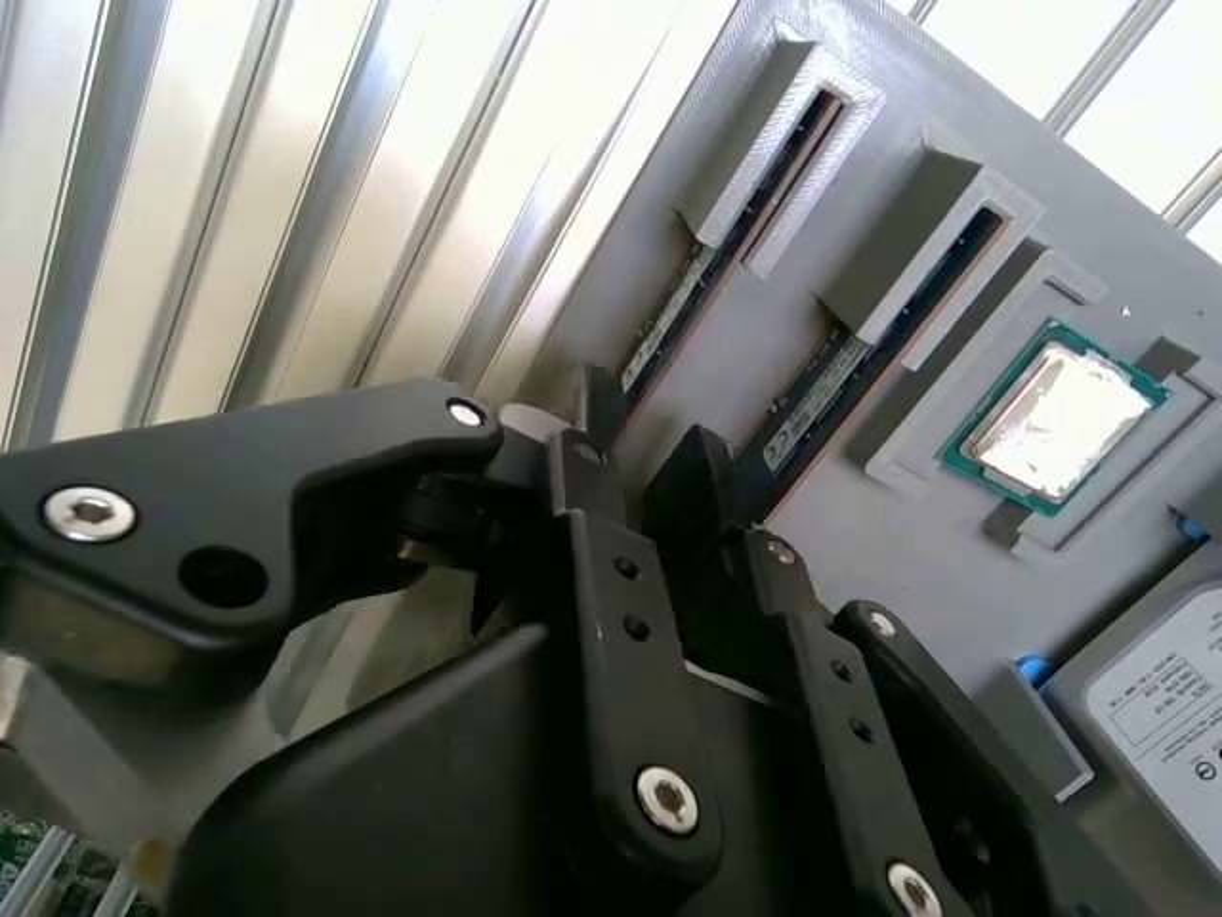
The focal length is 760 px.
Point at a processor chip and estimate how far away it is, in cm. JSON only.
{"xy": [1066, 402], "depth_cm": 16.1}
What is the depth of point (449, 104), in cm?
14.1
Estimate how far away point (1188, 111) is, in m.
0.15
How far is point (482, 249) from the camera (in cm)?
15.5
